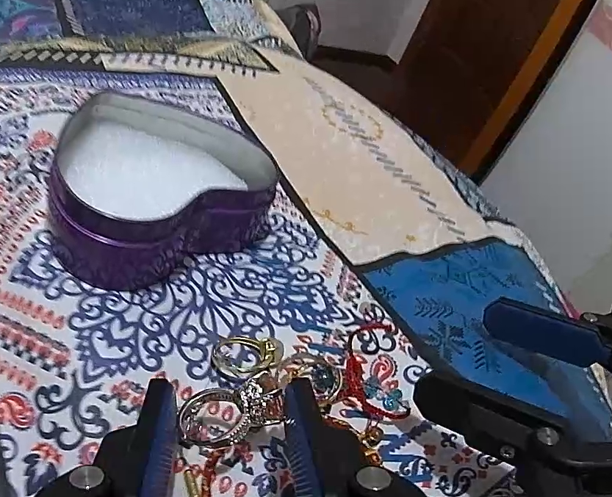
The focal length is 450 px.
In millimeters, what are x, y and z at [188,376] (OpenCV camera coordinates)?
(-40, 44, 147)

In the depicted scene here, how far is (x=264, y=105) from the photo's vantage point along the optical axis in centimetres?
32.4

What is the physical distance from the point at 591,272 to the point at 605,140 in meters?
0.325

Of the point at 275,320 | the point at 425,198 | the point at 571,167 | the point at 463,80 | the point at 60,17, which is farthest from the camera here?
the point at 463,80

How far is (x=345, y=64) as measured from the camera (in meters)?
2.103

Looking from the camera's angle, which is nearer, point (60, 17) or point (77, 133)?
point (77, 133)

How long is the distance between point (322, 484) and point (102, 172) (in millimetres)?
153

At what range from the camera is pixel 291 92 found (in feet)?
1.179

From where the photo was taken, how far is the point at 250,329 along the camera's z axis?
16.8 centimetres

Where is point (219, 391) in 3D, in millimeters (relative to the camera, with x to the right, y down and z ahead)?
(-29, 49, 147)

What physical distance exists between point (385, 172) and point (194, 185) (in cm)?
16.7

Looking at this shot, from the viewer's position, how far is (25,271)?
0.149m

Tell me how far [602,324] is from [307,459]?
14.5 centimetres

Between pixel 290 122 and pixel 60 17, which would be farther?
pixel 60 17

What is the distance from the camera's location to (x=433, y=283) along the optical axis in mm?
227

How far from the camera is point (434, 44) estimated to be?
1971mm

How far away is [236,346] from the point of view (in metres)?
0.161

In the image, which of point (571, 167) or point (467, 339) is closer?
point (467, 339)

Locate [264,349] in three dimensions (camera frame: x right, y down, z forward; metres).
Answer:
(-0.015, 0.037, 0.164)

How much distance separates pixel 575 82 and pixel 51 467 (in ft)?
4.185

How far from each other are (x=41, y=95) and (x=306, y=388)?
0.229 m

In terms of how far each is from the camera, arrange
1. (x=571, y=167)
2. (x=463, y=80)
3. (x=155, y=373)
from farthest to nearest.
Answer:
(x=463, y=80) > (x=571, y=167) > (x=155, y=373)

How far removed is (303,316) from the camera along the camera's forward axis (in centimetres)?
18.1
